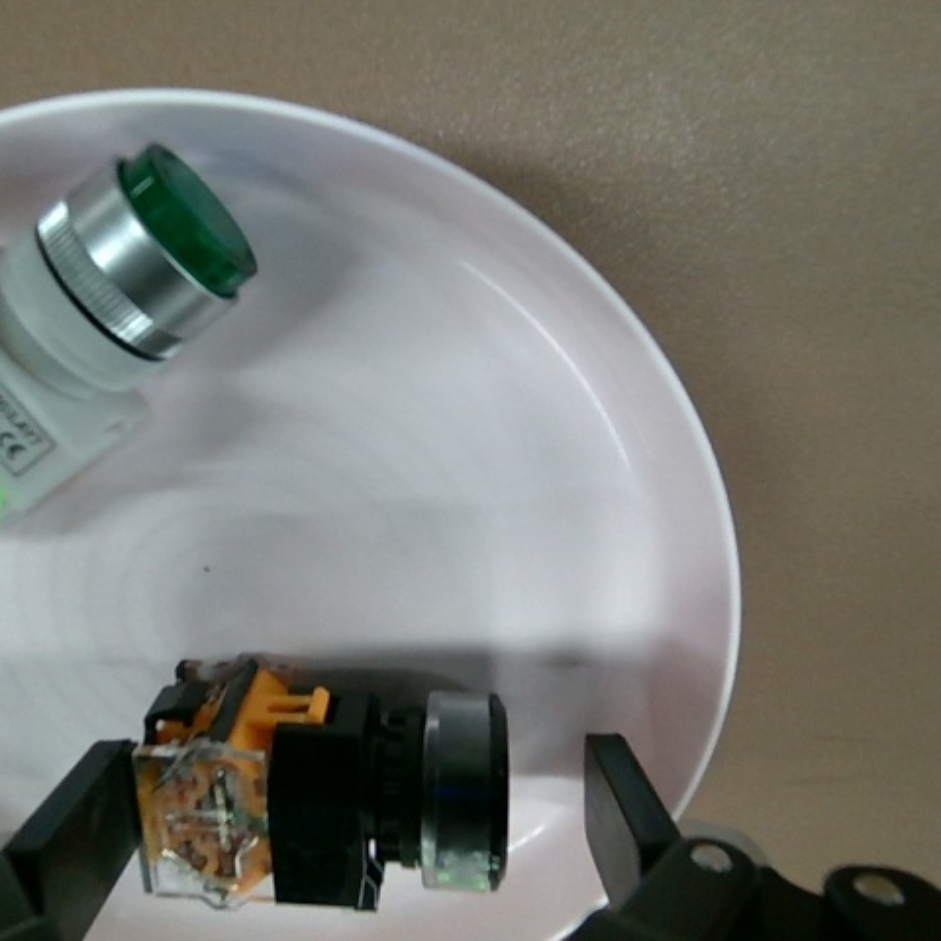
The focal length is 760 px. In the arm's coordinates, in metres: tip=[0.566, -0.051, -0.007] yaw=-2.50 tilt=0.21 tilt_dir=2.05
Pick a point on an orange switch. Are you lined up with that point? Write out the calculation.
Orange switch: at (330, 794)
Spot straight below the gripper: (360, 749)
Error right in the picture ≈ -0.003 m
Error up in the picture ≈ 0.012 m, ignoring height (the point only appears below the landing spot because of the viewpoint)
Picture right, in the arm's axes = (cos(yaw), sin(yaw)) = (cos(-2.50), sin(-2.50)) = (-0.801, -0.598)
Picture up, in the arm's axes = (-sin(yaw), cos(yaw)) = (0.598, -0.801)
Move = error right × picture right + error up × picture up = -0.003 × (-0.801, -0.598) + 0.012 × (0.598, -0.801) = (0.010, -0.008) m
Target = tip + move = (0.566, -0.051) + (0.010, -0.008) = (0.576, -0.059) m
Length of the move = √(0.010² + (-0.008)²) = 0.013 m
Lined up (within 0.02 m)? 0.013 < 0.02, so yes
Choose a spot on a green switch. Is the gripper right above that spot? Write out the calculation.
Green switch: at (36, 373)
Spot straight below the gripper: (360, 749)
Error right in the picture ≈ -0.043 m
Error up in the picture ≈ 0.088 m
Picture right, in the arm's axes = (cos(yaw), sin(yaw)) = (cos(-2.50), sin(-2.50)) = (-0.801, -0.598)
Picture up, in the arm's axes = (-sin(yaw), cos(yaw)) = (0.598, -0.801)
Move = error right × picture right + error up × picture up = -0.043 × (-0.801, -0.598) + 0.088 × (0.598, -0.801) = (0.087, -0.045) m
Target = tip + move = (0.566, -0.051) + (0.087, -0.045) = (0.653, -0.096) m
Length of the move = √(0.087² + (-0.045)²) = 0.098 m
Lined up (within 0.02 m)? 0.098 ≥ 0.02, so no
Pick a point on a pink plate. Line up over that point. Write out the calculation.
Pink plate: at (643, 512)
Spot straight below the gripper: (360, 749)
Error right in the picture ≈ 0.054 m
Error up in the picture ≈ 0.057 m
Picture right, in the arm's axes = (cos(yaw), sin(yaw)) = (cos(-2.50), sin(-2.50)) = (-0.801, -0.598)
Picture up, in the arm's axes = (-sin(yaw), cos(yaw)) = (0.598, -0.801)
Move = error right × picture right + error up × picture up = 0.054 × (-0.801, -0.598) + 0.057 × (0.598, -0.801) = (-0.009, -0.078) m
Target = tip + move = (0.566, -0.051) + (-0.009, -0.078) = (0.557, -0.129) m
Length of the move = √((-0.009)² + (-0.078)²) = 0.079 m
Lined up before the move (within 0.02 m)? 0.079 ≥ 0.02, so no
